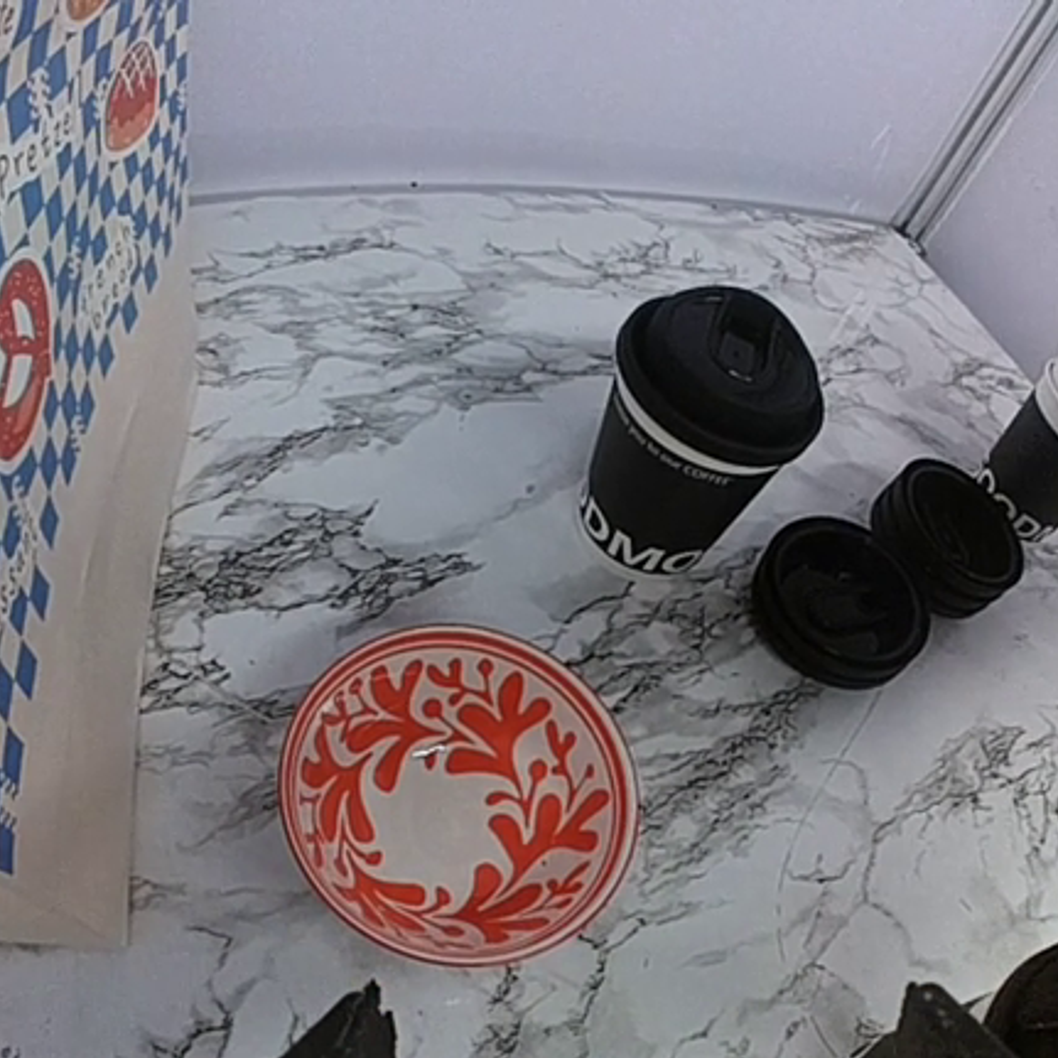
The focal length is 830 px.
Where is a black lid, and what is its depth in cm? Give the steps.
Pixel: (715, 366)
Endpoints: (653, 301), (802, 450)
Apparent size = √((802 − 653)² + (450 − 301)²) = 211 px
Real size ≈ 8.5 cm
Depth = focal length × real size / apparent size = 830 × 8.5 / 211 = 33.4 cm
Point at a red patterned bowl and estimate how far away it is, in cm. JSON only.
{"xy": [455, 779], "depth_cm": 29.5}
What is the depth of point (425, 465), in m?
0.391
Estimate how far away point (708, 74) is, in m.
0.567
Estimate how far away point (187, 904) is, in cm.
24.8
